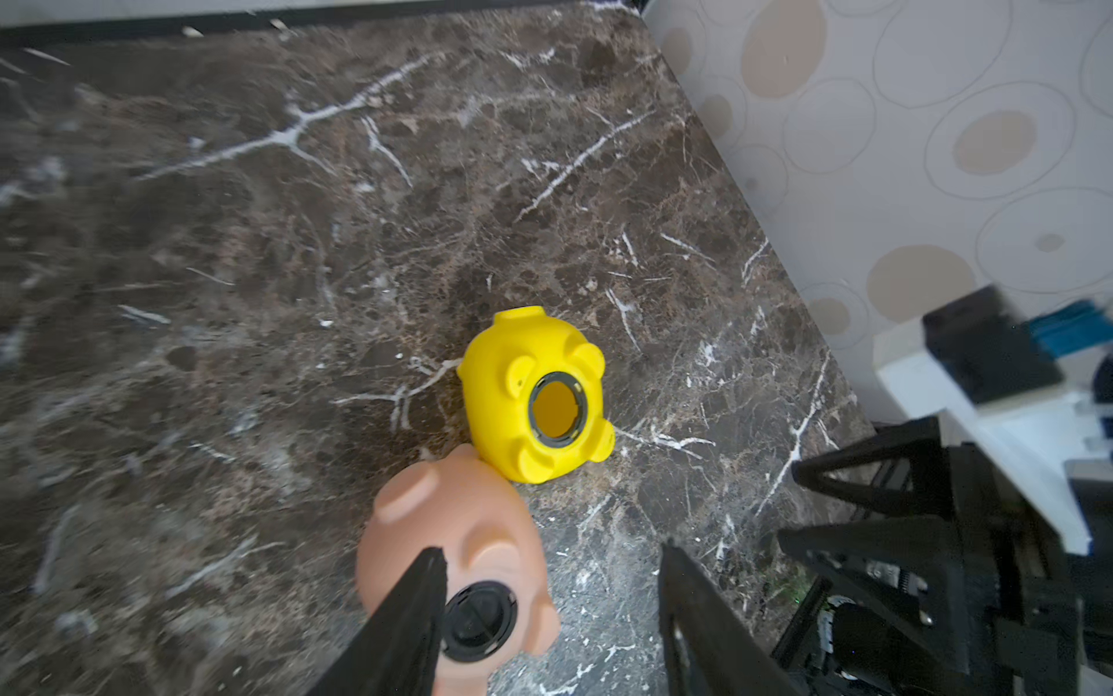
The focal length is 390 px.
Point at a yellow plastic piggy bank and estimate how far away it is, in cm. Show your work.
Pixel: (531, 368)
Edge pixels: (519, 308), (554, 477)
Apparent size = sqrt((554 - 519)**2 + (477 - 308)**2) = 173 px
True size ~ 11.0 cm
Distance = focal length * true size / apparent size = 390 * 11.0 / 173 = 24.8 cm
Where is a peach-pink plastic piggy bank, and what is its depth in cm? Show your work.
Pixel: (450, 503)
Edge pixels: (391, 479), (514, 654)
Apparent size = sqrt((514 - 391)**2 + (654 - 479)**2) = 214 px
True size ~ 11.4 cm
Distance = focal length * true size / apparent size = 390 * 11.4 / 214 = 20.8 cm
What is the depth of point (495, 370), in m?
0.246
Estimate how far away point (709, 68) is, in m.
0.575
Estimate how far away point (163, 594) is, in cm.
22.8
